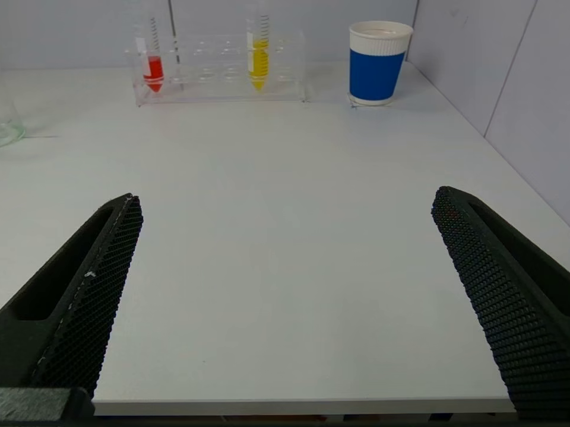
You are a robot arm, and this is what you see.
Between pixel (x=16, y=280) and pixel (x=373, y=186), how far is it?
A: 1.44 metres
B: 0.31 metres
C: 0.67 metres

B: 0.31 metres

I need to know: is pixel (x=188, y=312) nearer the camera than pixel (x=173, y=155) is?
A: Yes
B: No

A: Yes

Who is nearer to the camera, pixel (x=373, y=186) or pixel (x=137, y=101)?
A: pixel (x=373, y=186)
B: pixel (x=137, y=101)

A: pixel (x=373, y=186)

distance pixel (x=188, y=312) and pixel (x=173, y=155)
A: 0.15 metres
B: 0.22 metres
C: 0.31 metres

B: 0.22 metres

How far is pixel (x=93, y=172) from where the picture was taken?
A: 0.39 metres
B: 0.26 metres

A: 0.39 metres

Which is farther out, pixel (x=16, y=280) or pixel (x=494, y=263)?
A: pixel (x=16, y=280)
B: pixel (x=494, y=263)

A: pixel (x=16, y=280)

